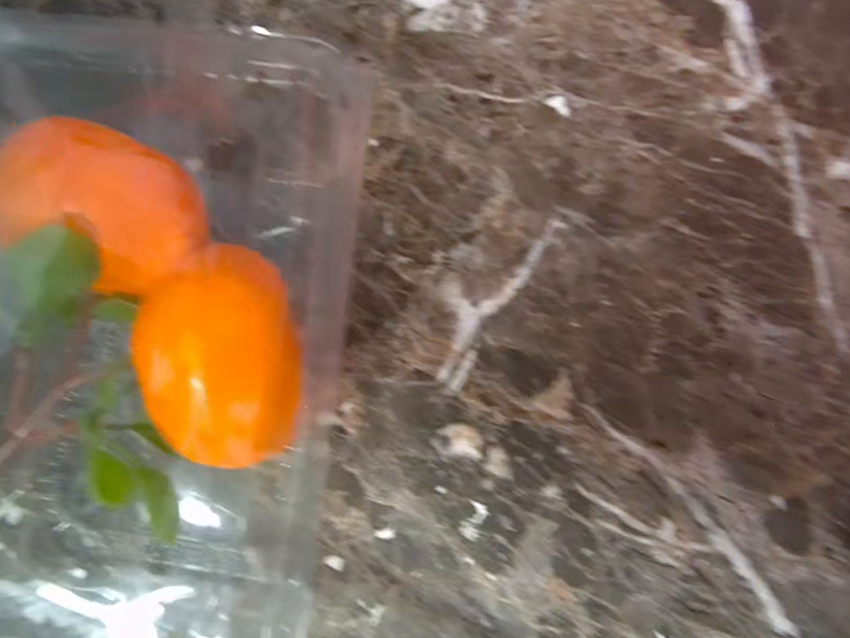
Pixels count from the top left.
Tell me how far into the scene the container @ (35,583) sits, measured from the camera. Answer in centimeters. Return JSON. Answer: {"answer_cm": 21.4}
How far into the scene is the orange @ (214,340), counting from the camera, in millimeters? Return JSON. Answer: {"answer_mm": 159}
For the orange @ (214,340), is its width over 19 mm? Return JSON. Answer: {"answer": true}
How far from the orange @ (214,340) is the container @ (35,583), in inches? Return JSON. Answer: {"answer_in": 5.1}
